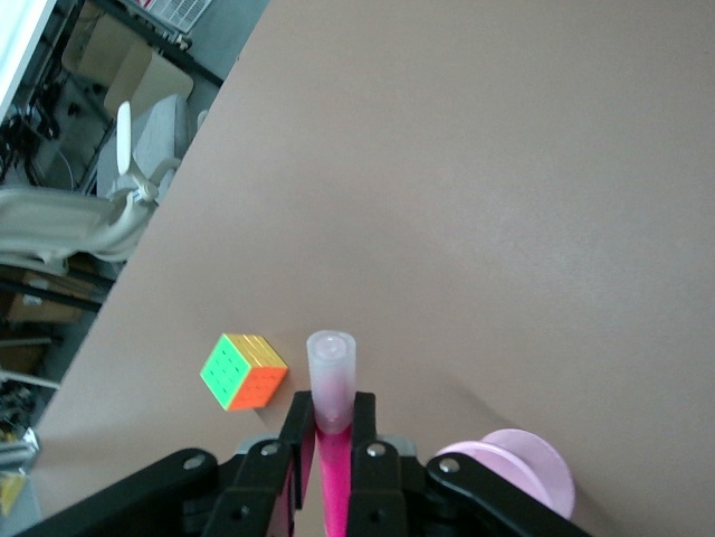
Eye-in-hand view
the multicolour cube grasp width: 8.3 cm
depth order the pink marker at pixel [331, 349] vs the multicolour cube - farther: the multicolour cube
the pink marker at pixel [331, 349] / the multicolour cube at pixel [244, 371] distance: 34.1 cm
